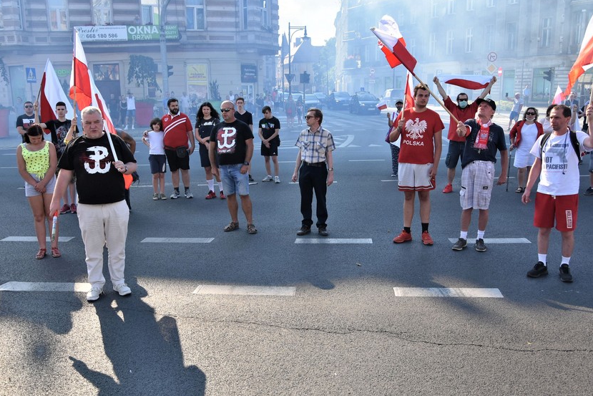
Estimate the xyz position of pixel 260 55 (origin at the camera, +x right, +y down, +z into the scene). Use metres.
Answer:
(-2.48, -9.85, 40.91)

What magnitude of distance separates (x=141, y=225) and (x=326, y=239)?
2726 millimetres

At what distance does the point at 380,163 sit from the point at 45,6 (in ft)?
95.1

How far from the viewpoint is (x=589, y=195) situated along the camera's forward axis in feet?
32.5

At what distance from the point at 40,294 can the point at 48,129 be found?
13.1ft

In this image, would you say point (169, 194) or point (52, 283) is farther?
point (169, 194)

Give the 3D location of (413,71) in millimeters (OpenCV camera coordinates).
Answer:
(1412, -1524, 7140)

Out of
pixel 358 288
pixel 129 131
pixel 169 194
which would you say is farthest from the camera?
pixel 129 131

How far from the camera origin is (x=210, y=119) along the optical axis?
9725 mm

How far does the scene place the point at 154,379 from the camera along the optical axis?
3787 millimetres

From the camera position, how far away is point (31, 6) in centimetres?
3508

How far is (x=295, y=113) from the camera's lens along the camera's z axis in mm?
38932

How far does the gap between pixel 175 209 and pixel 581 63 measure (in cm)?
600

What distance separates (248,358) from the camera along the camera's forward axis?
4.06 m

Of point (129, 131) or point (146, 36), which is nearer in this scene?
point (129, 131)

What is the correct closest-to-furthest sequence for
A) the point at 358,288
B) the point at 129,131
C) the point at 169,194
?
the point at 358,288 < the point at 169,194 < the point at 129,131

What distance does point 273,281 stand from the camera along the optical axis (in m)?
5.71

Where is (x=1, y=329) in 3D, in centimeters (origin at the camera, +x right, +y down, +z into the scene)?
(-236, 104, 462)

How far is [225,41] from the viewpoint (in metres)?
37.7

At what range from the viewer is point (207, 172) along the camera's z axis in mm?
10577

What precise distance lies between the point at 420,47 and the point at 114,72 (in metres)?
36.9

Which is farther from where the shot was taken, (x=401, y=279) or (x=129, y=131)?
(x=129, y=131)

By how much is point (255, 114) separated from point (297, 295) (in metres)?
32.0
